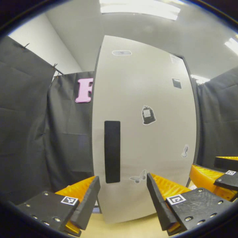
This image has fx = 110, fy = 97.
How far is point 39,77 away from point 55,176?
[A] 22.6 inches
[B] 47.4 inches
[B]

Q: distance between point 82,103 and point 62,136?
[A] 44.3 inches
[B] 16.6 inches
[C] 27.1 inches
[B]

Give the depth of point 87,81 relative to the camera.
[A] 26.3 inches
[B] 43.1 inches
[B]

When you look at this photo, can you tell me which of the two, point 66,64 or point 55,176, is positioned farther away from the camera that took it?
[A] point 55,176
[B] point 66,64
[B]

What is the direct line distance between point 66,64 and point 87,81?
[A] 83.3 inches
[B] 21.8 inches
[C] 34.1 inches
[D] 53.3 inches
[D]

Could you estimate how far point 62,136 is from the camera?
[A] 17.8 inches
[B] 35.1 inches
[B]

